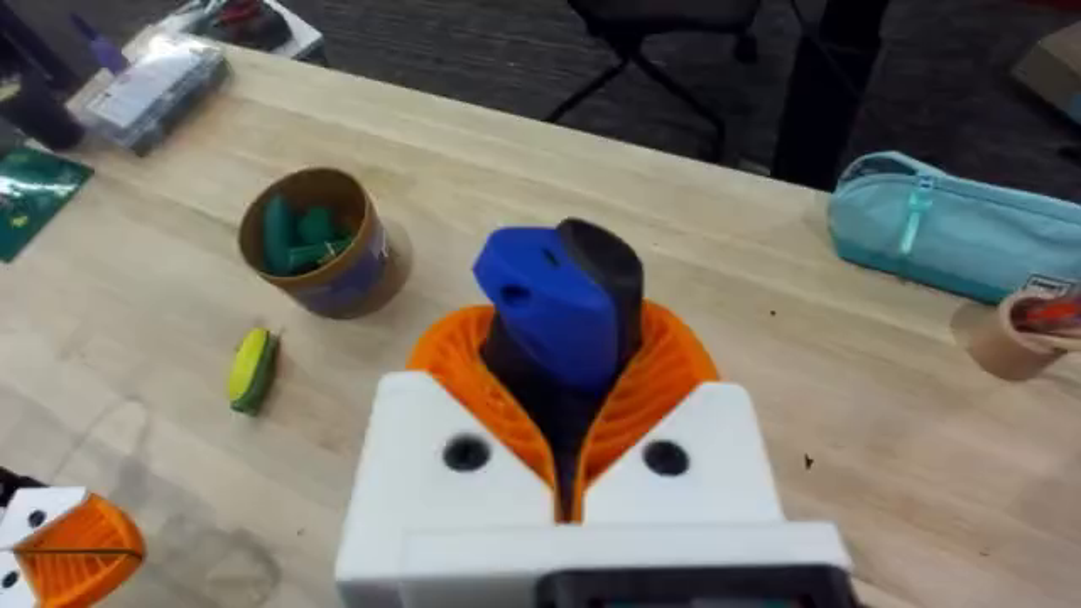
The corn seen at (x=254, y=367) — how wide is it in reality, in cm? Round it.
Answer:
My estimate is 4 cm.
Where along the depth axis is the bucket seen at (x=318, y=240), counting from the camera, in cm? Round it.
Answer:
Around 68 cm.
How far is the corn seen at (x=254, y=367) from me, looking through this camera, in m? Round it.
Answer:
It's about 0.64 m away.
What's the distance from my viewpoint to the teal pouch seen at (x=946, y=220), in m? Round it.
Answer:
The camera is 0.54 m from the teal pouch seen at (x=946, y=220).
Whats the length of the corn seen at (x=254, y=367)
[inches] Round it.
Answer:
4 in or so.
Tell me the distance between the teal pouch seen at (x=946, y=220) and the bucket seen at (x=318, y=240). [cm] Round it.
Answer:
Best guess: 62 cm.
